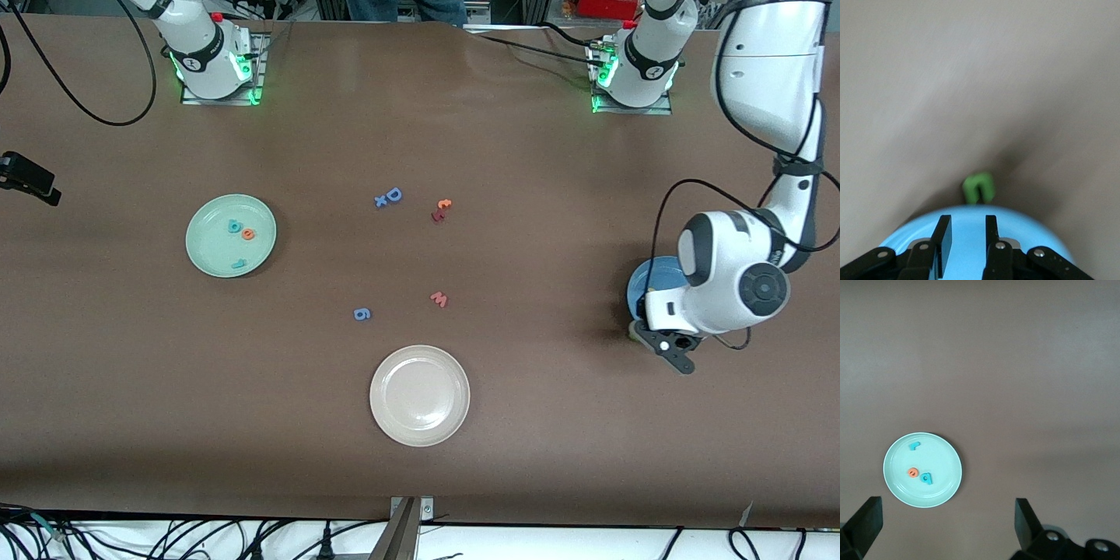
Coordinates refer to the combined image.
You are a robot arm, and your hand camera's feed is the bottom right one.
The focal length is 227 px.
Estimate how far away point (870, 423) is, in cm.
57.5
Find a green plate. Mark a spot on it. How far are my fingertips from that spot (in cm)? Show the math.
Where the fingertips would meet: pixel (950, 503), depth ≈ 16.4 cm
Green plate: pixel (898, 481), depth ≈ 58.4 cm
Ahead = object depth - fingertip depth = 58.4 - 16.4 = 42.0 cm
Right of the fingertips ≈ -16.5 cm
Down from the fingertips ≈ 9.6 cm
Total distance = sqrt(ahead^2 + right^2 + down^2) = sqrt(42.0^2 + (-16.5)^2 + 9.6^2) = 46.1 cm
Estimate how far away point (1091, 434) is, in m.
0.566
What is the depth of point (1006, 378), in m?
0.550
